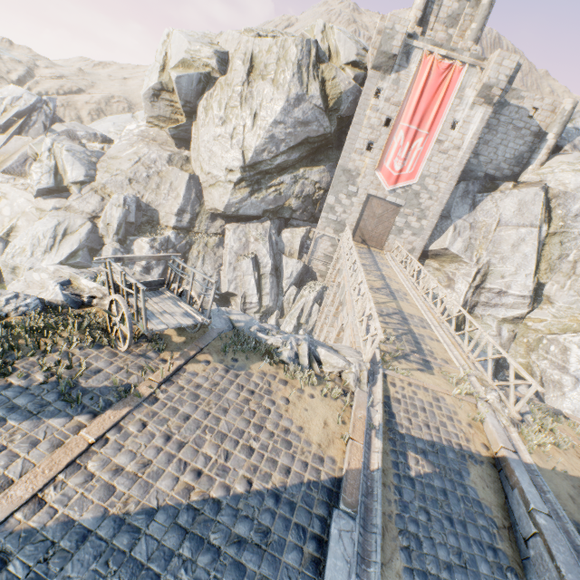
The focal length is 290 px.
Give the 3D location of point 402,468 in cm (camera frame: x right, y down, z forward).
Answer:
(239, 380, 615)

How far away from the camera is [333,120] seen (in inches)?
920

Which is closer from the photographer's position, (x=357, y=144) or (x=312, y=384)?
(x=312, y=384)

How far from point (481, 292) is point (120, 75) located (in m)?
72.8

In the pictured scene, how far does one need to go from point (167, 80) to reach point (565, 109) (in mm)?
32502

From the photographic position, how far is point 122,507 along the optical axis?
3807 mm

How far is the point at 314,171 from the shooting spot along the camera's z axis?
24.5m

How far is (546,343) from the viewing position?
64.4 feet

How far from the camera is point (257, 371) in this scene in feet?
22.7

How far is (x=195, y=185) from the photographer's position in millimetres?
25562

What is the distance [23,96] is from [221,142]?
1999cm

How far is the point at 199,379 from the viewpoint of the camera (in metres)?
6.15

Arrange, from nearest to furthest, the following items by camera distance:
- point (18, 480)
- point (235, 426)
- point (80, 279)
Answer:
point (18, 480)
point (235, 426)
point (80, 279)

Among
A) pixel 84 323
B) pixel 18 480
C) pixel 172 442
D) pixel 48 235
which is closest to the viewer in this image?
pixel 18 480

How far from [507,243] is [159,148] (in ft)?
101

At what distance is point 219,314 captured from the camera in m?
8.34

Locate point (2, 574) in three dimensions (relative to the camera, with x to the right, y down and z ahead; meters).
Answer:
(-2.98, 2.94, 3.01)

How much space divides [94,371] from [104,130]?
121ft

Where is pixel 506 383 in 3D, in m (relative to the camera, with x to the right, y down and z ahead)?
(6.30, 2.73, 8.45)

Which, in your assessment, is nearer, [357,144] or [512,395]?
[512,395]

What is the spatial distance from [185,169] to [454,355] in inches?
1024

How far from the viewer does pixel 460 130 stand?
69.2 feet

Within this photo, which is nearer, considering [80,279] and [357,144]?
[80,279]
